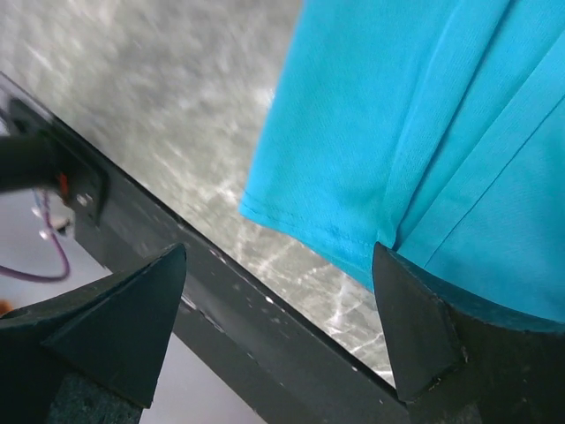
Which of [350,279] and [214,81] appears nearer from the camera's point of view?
[350,279]

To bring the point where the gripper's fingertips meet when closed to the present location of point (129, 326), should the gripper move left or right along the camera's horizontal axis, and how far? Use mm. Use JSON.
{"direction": "left", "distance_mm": 40}

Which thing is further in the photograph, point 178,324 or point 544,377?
point 178,324

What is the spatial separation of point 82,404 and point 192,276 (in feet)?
0.784

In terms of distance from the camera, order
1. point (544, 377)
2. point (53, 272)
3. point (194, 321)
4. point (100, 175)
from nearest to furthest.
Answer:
point (544, 377)
point (194, 321)
point (100, 175)
point (53, 272)

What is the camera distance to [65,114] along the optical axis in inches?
14.62

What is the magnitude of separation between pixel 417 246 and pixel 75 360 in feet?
0.533

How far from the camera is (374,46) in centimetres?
18.0

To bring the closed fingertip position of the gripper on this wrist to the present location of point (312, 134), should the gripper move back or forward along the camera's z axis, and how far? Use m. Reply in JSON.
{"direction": "forward", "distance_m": 0.058}

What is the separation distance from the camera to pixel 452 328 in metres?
0.075

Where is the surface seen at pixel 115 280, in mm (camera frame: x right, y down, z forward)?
(-51, 21, 101)

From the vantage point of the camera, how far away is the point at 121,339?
9.4cm

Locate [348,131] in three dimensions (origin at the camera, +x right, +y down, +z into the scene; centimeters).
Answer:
(3.3, -4.5, 19.7)

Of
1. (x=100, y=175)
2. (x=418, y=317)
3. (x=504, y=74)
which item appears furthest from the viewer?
(x=100, y=175)

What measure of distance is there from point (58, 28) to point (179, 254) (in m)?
0.334

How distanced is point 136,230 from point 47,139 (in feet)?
0.490

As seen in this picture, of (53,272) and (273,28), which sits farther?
(53,272)

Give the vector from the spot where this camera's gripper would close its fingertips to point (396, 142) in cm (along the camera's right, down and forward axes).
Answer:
(6.3, -5.5, 3.7)

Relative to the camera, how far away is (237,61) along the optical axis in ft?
0.769

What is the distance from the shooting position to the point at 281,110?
211 mm

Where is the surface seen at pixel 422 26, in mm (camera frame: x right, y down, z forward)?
(64, -89, 166)

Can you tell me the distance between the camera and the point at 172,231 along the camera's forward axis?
31.6cm

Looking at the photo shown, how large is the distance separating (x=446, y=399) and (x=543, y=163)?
12.4 centimetres

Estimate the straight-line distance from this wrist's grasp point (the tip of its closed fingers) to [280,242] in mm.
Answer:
103

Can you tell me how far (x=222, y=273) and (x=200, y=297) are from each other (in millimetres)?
40

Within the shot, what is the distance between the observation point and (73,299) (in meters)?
0.087

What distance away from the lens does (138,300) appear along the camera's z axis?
4.06 inches
